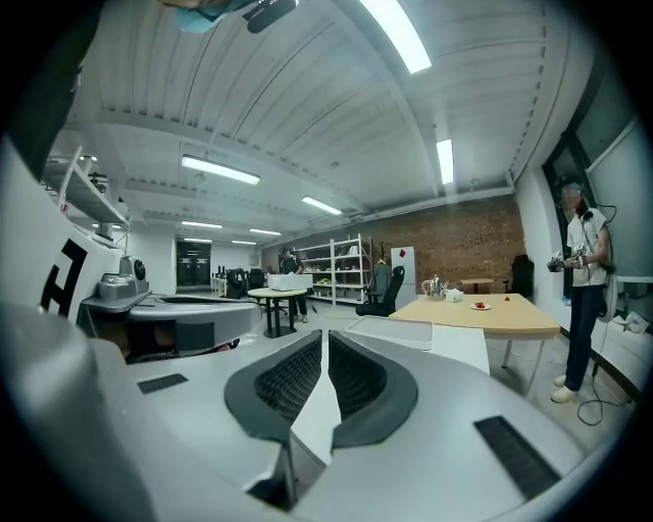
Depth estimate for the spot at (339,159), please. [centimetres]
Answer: ~230.1 centimetres.
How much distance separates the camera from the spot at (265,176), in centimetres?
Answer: ~264.2 centimetres.
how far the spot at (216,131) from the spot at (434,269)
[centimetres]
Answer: ~465.9 centimetres.
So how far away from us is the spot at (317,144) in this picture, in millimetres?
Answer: ~1934 millimetres.
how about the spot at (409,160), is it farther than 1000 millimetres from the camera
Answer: Yes.
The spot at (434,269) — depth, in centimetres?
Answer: ~322.8 centimetres.
